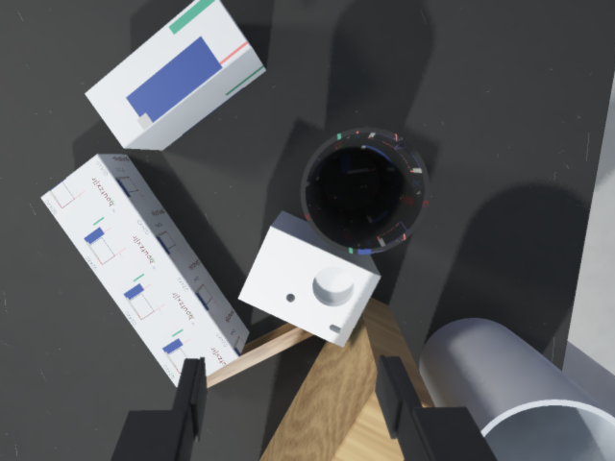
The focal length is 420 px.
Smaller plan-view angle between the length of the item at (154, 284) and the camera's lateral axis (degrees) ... 57
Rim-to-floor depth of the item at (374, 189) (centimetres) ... 9.8
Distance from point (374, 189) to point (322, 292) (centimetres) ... 9.6
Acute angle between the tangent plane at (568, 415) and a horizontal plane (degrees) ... 89
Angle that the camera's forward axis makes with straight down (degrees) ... 10
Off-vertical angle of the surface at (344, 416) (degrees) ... 0
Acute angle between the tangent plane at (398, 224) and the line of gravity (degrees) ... 6
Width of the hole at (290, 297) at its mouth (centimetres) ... 0.6
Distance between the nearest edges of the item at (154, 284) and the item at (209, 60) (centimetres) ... 2.7
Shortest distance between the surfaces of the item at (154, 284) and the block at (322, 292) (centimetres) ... 3.7
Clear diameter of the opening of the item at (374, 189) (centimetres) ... 6.2
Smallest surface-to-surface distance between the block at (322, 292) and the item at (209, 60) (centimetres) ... 9.5
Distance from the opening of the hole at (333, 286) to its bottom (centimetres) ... 0.8
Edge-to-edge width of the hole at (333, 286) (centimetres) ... 2.6
